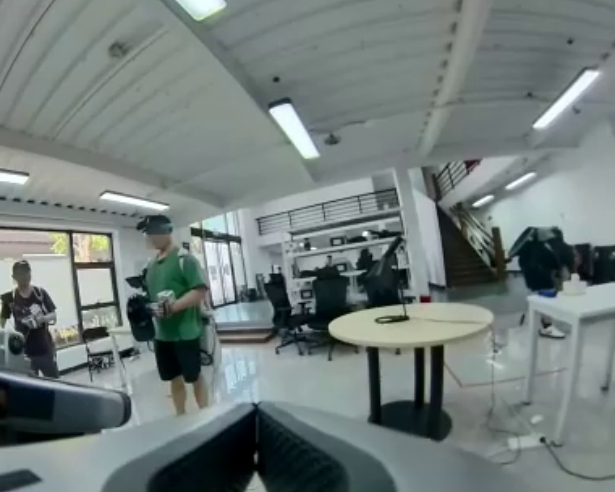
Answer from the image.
need distance point (x=431, y=275) to point (x=470, y=254)
In meters, please. Digits only. Answer: 1.51
So how far is point (x=246, y=379) from point (x=311, y=369)? In meters, please. Digits only. Answer: 0.75
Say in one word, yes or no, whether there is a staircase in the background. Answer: Yes
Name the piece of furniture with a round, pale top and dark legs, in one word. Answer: Table
depth check: the table at pixel (x=410, y=327) vs point (x=229, y=334), which is farther Answer: point (x=229, y=334)
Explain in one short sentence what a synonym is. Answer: A synonym is a word that means the same or nearly the same as another word.
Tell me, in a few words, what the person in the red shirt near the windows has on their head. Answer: The shirt is green; a dark cap.
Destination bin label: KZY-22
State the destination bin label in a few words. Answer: The label is KZY-22.
So how far is point (x=466, y=146) from the table at pixel (x=410, y=327)? In meters, please. Digits only. Answer: 4.03
